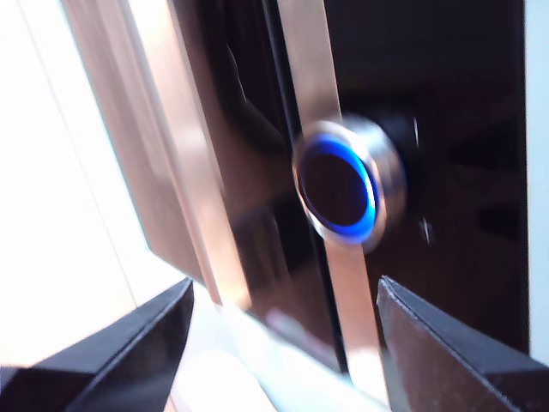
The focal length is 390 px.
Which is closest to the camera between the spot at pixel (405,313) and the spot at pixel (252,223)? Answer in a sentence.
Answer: The spot at pixel (405,313) is closer to the camera.
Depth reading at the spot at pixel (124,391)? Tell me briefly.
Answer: Somewhere near 8.6 cm.
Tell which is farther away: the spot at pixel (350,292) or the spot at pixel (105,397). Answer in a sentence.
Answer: The spot at pixel (350,292) is deeper.
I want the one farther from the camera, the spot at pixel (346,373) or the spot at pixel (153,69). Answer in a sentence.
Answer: It's the spot at pixel (346,373).
